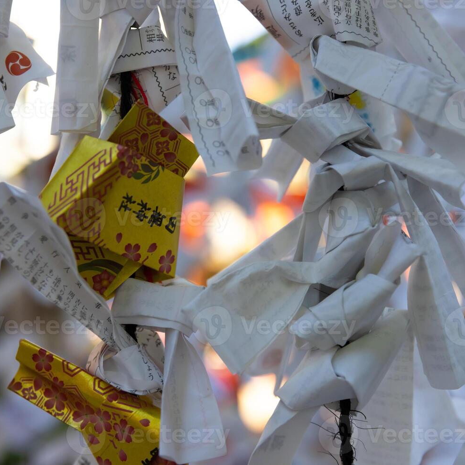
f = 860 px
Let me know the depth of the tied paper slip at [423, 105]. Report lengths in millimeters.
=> About 313 millimeters
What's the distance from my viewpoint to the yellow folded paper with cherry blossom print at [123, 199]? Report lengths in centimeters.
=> About 32.0 centimeters
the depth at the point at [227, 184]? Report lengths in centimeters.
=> About 48.7 centimeters
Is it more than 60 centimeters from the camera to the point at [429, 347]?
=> Nope
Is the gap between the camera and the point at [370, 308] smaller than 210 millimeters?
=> Nope
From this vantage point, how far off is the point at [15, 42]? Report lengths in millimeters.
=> About 357 millimeters
